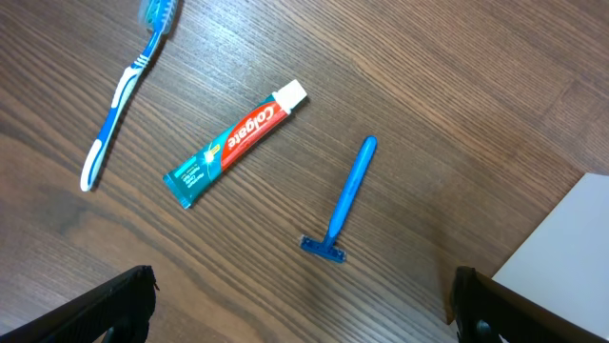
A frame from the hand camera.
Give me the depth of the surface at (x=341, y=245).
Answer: 0.280m.
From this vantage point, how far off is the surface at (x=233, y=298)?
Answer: 0.288m.
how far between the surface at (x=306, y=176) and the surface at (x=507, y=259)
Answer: 0.198m.
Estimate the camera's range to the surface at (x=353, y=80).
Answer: 0.260m.
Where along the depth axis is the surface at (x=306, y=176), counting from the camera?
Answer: 0.271m.
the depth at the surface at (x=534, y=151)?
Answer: 0.266m.
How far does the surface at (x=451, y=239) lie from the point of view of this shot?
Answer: 0.277m.
